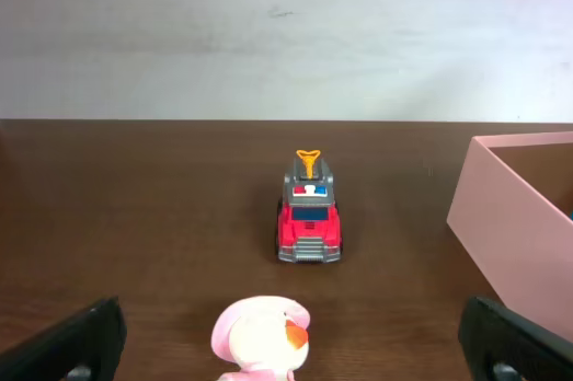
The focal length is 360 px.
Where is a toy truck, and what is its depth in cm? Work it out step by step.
Location: (309, 233)
Opposite edges: (309, 151), (309, 262)
Span in pixels = 262 - 151 = 111 px
True span ≈ 10.8 cm
Depth = focal length * true span / span in pixels = 360 * 10.8 / 111 = 35.0 cm
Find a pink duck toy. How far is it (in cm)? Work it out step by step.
Location: (261, 335)
Opposite edges: (211, 341), (307, 341)
Span in pixels = 307 - 211 = 96 px
True span ≈ 6.7 cm
Depth = focal length * true span / span in pixels = 360 * 6.7 / 96 = 25.1 cm
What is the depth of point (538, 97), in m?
0.593
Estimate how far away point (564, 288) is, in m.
0.240
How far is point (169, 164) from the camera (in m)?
0.504
